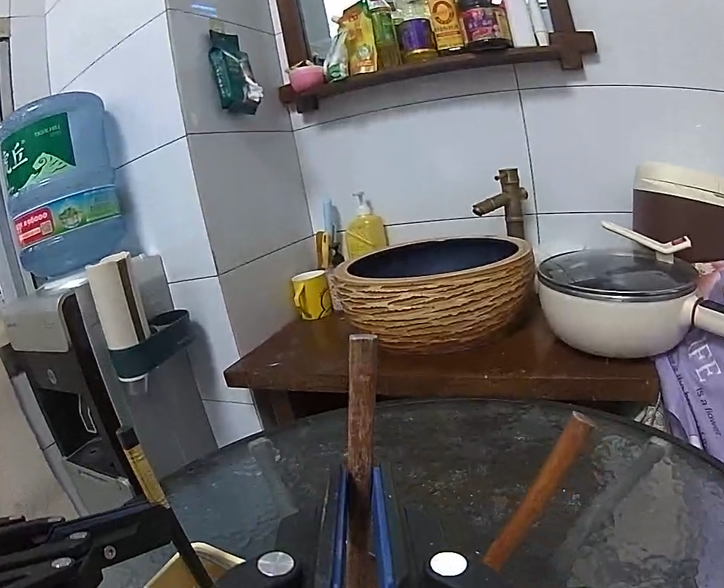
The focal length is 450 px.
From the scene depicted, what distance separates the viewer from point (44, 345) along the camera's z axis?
0.746 m

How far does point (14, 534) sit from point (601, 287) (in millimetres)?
688

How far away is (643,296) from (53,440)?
4.230 ft

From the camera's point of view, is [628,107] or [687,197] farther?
[628,107]

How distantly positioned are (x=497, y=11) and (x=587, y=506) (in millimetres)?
913

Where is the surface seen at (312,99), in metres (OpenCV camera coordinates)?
(-0.126, -0.509, 1.085)

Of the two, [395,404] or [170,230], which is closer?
[395,404]

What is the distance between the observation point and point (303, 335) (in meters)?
0.987

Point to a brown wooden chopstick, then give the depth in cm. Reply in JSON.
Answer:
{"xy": [361, 401], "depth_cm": 12.8}

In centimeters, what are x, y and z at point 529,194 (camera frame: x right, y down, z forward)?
(38.7, -24.2, 98.3)

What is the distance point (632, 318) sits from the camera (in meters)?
0.550

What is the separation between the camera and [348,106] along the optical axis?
108.3 centimetres

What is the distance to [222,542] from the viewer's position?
397mm

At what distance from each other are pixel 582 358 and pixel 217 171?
0.786 m

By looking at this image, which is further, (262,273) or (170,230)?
(262,273)

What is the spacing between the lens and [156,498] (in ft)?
0.537

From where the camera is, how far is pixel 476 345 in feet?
2.444

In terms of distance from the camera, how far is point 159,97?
2.652ft
